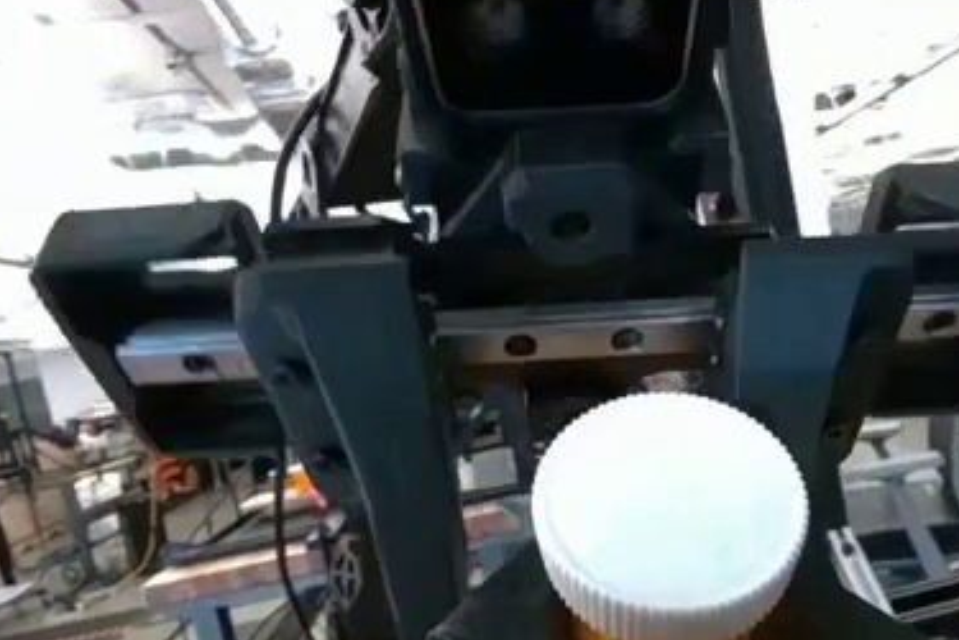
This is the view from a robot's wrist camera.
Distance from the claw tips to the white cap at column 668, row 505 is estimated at 3.5 centimeters.
